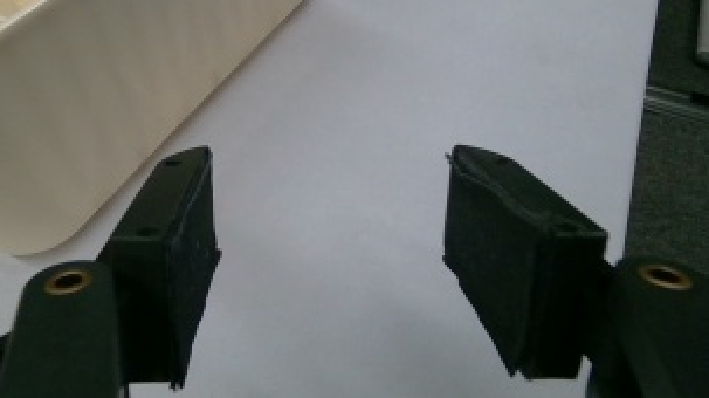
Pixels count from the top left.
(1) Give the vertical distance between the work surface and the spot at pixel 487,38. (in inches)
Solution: 0.0
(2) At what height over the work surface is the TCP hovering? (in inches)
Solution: 2.9
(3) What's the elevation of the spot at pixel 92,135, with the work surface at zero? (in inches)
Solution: 1.6
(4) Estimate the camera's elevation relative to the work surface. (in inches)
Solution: 6.4
